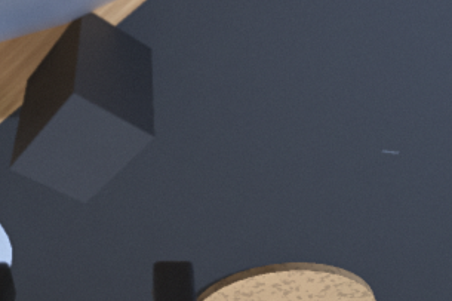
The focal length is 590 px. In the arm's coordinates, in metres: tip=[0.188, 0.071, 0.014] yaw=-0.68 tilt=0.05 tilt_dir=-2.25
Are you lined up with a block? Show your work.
Block: pixel (85, 108)
Spot straight below the gripper: (93, 133)
Gap right in the picture ~ -0.001 m
Gap up in the picture ~ 0.008 m
Picture right, in the arm's axes = (cos(yaw), sin(yaw)) = (cos(-0.68), sin(-0.68)) = (0.778, -0.629)
Picture up, in the arm's axes = (-sin(yaw), cos(yaw)) = (0.629, 0.778)
Move = gap right * picture right + gap up * picture up = -0.001 * (0.778, -0.629) + 0.008 * (0.629, 0.778) = (0.004, 0.007) m
New position = tip + move = (0.188, 0.071) + (0.004, 0.007) = (0.192, 0.078) m
Distance to move = sqrt(0.004**2 + 0.007**2) = 0.008 m
Lined up (within 0.02 m)? 0.008 < 0.02, so yes
